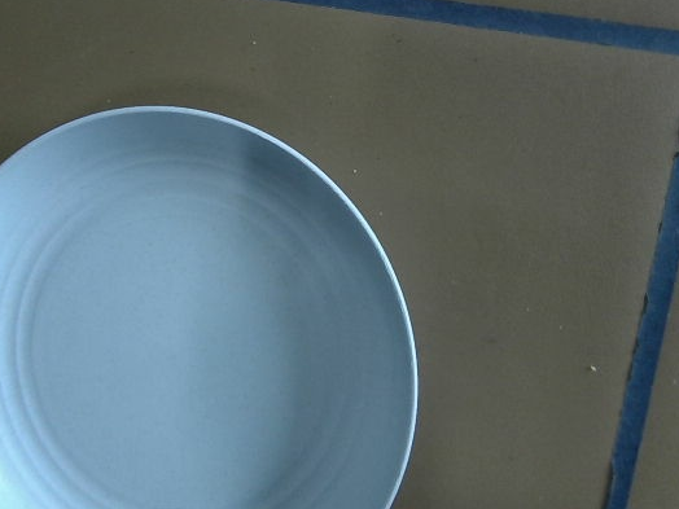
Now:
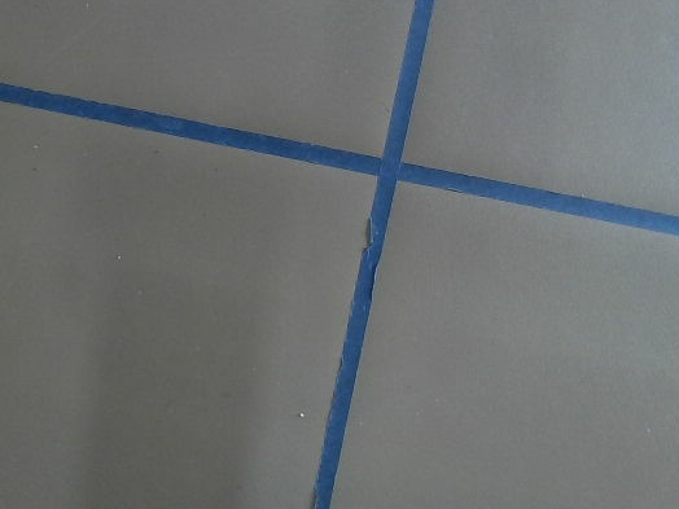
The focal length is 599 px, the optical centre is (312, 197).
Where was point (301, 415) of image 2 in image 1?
[591, 368]
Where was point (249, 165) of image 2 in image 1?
[519, 51]
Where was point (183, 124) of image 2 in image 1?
[433, 5]
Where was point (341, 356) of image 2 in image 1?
[646, 294]
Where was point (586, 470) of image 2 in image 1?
out of view
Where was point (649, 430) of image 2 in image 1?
out of view
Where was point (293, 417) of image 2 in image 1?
[581, 371]
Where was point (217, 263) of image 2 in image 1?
[478, 176]
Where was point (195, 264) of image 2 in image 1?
[450, 179]
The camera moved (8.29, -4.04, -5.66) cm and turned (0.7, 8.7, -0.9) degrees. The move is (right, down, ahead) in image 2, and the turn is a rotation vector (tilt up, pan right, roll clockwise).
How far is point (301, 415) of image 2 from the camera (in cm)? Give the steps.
Match in image 1: (591, 368)
Lens distortion: small
Corrected for the turn = (591, 368) rotated by (-0.7, -8.7, 0.9) degrees = (485, 370)
Disparity in x = 485 - 301 = 184 px
Pixels from centre = 485 - 312 = 173 px
Depth = (focal length * move right - pixels from centre * move ahead) / disparity = (599 * 8.29 - 173 * (-5.66)) / 184 = (4965.71 - (-979.18)) / 184 = 5944.89 / 184 = 32.3 cm
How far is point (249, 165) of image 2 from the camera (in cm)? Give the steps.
Match in image 1: (519, 51)
Lens distortion: small
Corrected for the turn = (519, 51) rotated by (-0.7, -8.7, 0.9) degrees = (423, 67)
Disparity in x = 423 - 249 = 174 px
Pixels from centre = 423 - 312 = 111 px
Depth = (focal length * move right - pixels from centre * move ahead) / disparity = (599 * 8.29 - 111 * (-5.66)) / 174 = (4965.71 - (-628.26)) / 174 = 5593.97 / 174 = 32.1 cm
